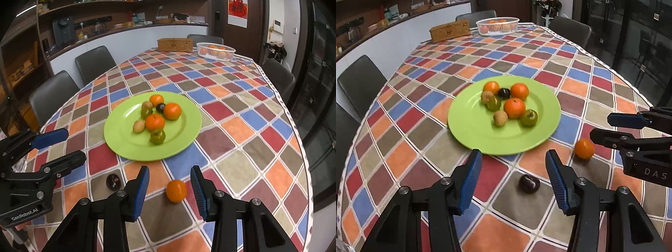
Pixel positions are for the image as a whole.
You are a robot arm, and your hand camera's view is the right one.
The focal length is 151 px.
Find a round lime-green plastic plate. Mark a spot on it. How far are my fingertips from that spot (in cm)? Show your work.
Where the fingertips would meet: at (513, 153), depth ≈ 13.1 cm
Round lime-green plastic plate: at (471, 129), depth ≈ 25.9 cm
Ahead = object depth - fingertip depth = 25.9 - 13.1 = 12.8 cm
Right of the fingertips ≈ -7.5 cm
Down from the fingertips ≈ -0.9 cm
Distance = √(ahead² + right² + down²) = √(12.8² + (-7.5)² + (-0.9)²) = 14.9 cm
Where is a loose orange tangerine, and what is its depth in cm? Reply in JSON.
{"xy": [584, 149], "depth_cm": 20.5}
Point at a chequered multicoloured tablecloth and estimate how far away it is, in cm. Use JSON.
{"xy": [421, 116], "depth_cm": 30.0}
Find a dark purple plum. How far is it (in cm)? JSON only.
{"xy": [528, 183], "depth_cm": 17.7}
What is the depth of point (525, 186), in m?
0.177
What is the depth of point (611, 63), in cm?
133.0
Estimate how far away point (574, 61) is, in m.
0.481
